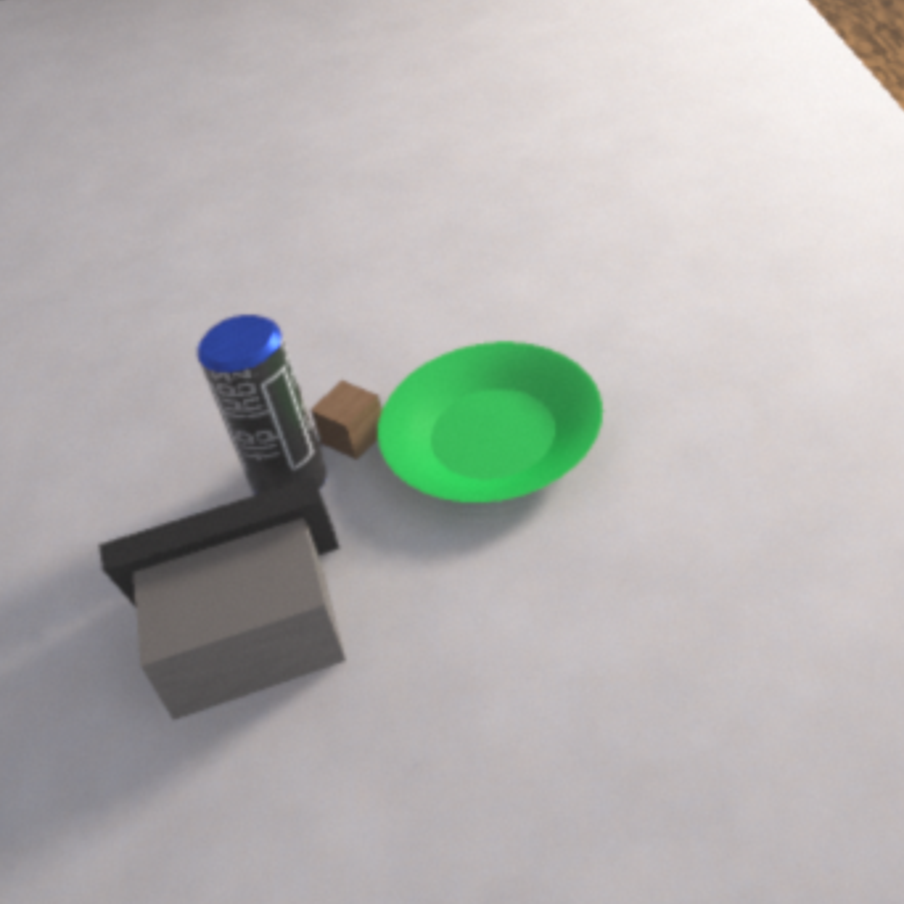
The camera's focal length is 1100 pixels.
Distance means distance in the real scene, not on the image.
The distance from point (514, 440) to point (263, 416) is 177mm.
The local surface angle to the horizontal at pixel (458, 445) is 0 degrees.
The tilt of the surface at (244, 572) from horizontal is 0 degrees.
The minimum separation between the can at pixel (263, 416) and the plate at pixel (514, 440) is 40mm.
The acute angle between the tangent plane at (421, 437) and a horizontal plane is 24 degrees.
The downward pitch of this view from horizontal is 45 degrees.
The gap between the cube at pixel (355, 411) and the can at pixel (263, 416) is 13mm.
